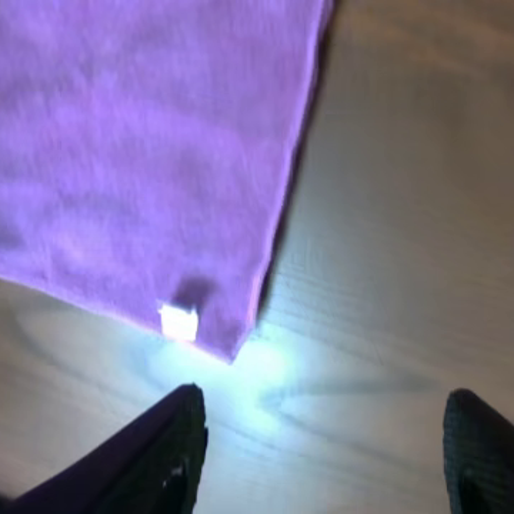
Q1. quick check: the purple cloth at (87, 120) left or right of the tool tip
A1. left

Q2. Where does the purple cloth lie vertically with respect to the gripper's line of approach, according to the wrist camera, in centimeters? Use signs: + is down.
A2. -3.0

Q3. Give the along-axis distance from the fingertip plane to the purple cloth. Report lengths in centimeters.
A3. 20.7

